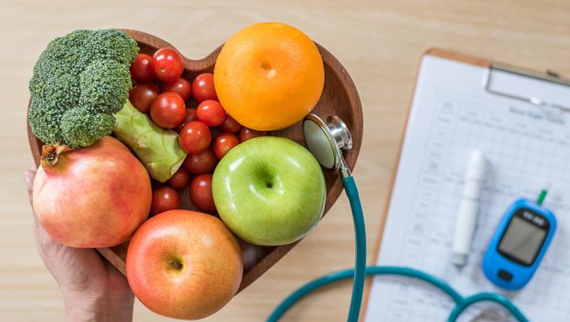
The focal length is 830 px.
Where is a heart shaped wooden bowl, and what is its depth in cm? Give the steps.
Pixel: (326, 106)
Edges: (37, 165), (360, 111)
Apparent size = sqrt((360 - 37)^2 + (165 - 111)^2) = 327 px
Physical size: about 25.2 cm
Depth = focal length * physical size / apparent size = 830 * 25.2 / 327 = 64.0 cm
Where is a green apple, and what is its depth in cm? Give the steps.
Pixel: (269, 191)
Edges: (214, 173), (323, 209)
Apparent size = sqrt((323 - 214)^2 + (209 - 173)^2) = 115 px
Physical size: about 8.2 cm
Depth = focal length * physical size / apparent size = 830 * 8.2 / 115 = 59.2 cm
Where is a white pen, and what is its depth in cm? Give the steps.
Pixel: (468, 208)
Edges: (458, 266), (479, 150)
Apparent size = sqrt((479 - 458)^2 + (266 - 150)^2) = 118 px
Physical size: about 10.7 cm
Depth = focal length * physical size / apparent size = 830 * 10.7 / 118 = 75.3 cm
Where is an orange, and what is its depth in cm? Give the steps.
Pixel: (269, 76)
Edges: (217, 95), (320, 57)
Apparent size = sqrt((320 - 217)^2 + (95 - 57)^2) = 110 px
Physical size: about 7.9 cm
Depth = focal length * physical size / apparent size = 830 * 7.9 / 110 = 59.6 cm
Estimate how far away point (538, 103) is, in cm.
77.2
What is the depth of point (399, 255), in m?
0.771
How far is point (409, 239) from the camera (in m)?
0.772
